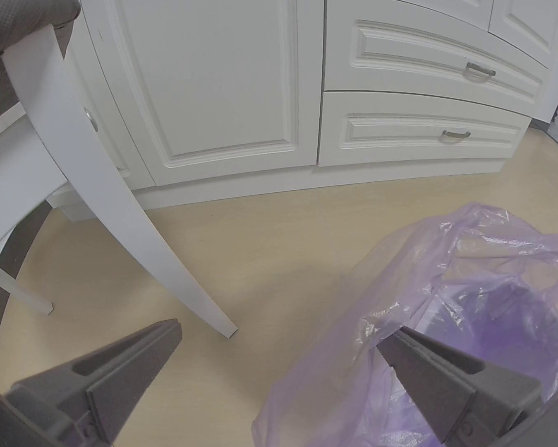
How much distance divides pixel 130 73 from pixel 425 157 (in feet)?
2.350

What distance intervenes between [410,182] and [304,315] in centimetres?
50.3

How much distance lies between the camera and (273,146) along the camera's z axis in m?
0.455

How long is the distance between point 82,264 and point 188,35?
592mm

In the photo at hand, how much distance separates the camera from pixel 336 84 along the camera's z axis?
356 millimetres

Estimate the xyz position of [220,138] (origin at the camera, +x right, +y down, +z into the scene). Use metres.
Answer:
(-0.122, -0.176, 0.420)

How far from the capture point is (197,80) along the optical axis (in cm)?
32.2

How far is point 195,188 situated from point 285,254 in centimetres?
28.2

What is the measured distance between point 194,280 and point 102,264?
17.49 inches

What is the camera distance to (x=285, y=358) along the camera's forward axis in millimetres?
319

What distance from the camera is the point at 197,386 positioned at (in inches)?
11.37

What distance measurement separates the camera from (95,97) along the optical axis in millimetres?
291

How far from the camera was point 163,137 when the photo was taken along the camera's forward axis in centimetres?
39.4

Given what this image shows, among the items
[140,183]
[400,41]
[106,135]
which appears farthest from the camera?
[140,183]

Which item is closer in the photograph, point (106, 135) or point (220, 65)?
point (220, 65)

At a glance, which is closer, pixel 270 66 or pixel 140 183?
pixel 270 66

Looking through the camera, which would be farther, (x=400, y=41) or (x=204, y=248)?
(x=204, y=248)

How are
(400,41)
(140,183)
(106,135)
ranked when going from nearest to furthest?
(400,41)
(106,135)
(140,183)

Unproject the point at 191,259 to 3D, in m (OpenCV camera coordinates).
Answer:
(-0.193, 0.081, 0.450)

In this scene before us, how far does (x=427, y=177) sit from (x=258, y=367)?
2.265 ft

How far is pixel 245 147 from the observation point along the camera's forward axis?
44.8 centimetres

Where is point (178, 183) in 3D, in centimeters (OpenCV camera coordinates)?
(-25.0, -10.0, 49.9)

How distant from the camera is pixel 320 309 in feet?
1.224
